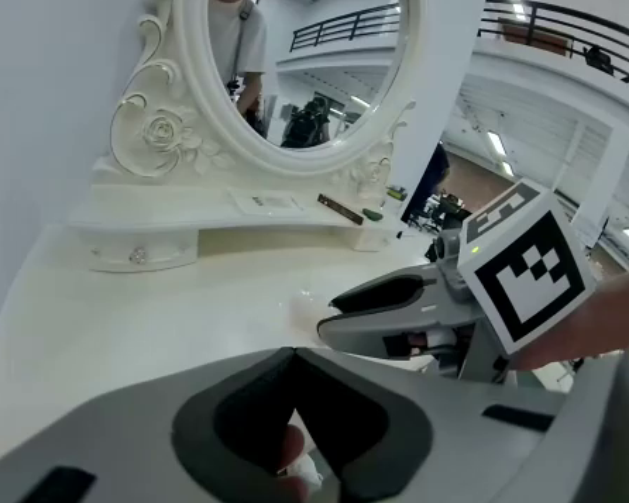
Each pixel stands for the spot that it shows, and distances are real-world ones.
The distance of the point at (153, 285) from the point at (394, 168) is about 68.4 centimeters.
The actual distance between the point at (404, 126) and the point at (247, 224) is close to 50.5 centimeters.
The distance between the camera and the point at (404, 126) comes out to 51.7 centimeters.
Depth-wise, of the point at (353, 386) and the point at (394, 168), the nearer is the point at (353, 386).
The distance between the lens and the point at (247, 224) is 32.0 centimeters.
The 3D distance between the point at (212, 268) and the point at (158, 127) comes to 24.0 centimeters.
As for the point at (212, 268) and the point at (153, 285), the farther away is the point at (212, 268).
The distance between the lens and the point at (158, 127) is 23.9 centimeters.
